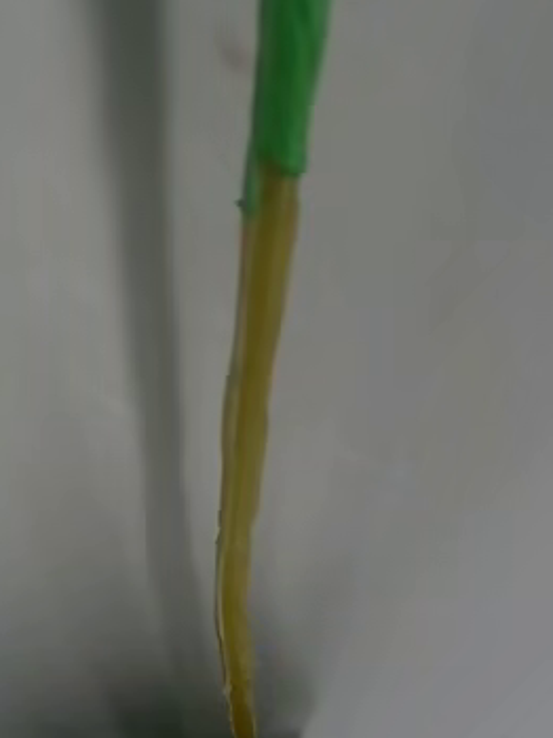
1. How far back from the lens is pixel 191,639? (in inches) Number only.
3.3
2. How far back from the lens is pixel 182,469? (in inches) Number only.
2.7
3. How far back from the lens is pixel 205,462? (in inches) Number only.
2.7
4. How far back from the lens is pixel 13,692? (in inches) Number only.
3.2
5. How far back from the lens is pixel 169,671? (in inches) Number only.
3.4
